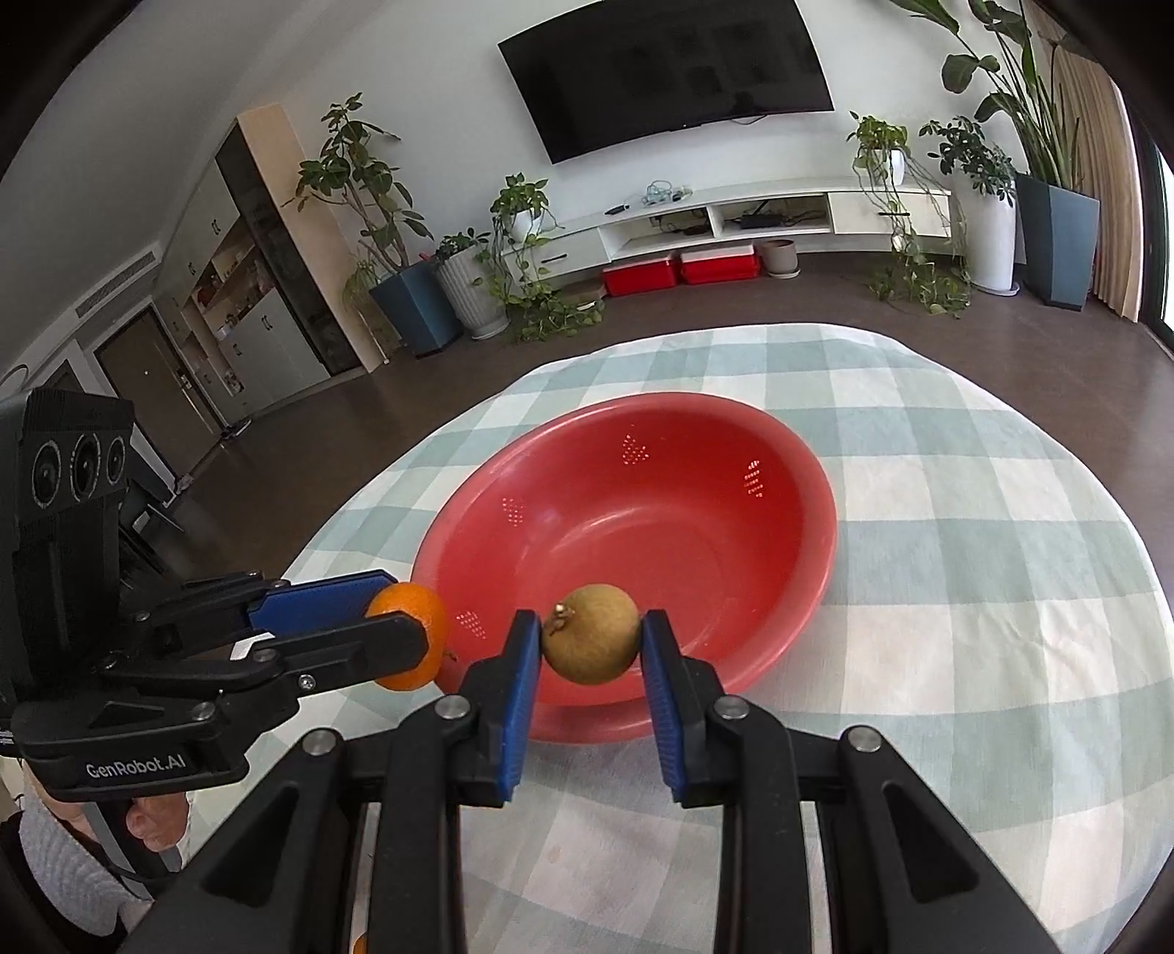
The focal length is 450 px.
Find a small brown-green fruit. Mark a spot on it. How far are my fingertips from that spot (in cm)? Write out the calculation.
Where the fingertips would meet: pixel (592, 634), depth: about 12.9 cm
Small brown-green fruit: pixel (591, 643), depth: about 11.0 cm
Ahead = object depth - fingertip depth = 11.0 - 12.9 = -1.9 cm
Right of the fingertips: about 0.0 cm
Down from the fingertips: about -0.3 cm
Total distance = sqrt(ahead^2 + right^2 + down^2) = sqrt((-1.9)^2 + 0.0^2 + (-0.3)^2) = 1.9 cm
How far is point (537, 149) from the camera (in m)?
1.659
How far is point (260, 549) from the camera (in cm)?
163.6
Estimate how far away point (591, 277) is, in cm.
205.7
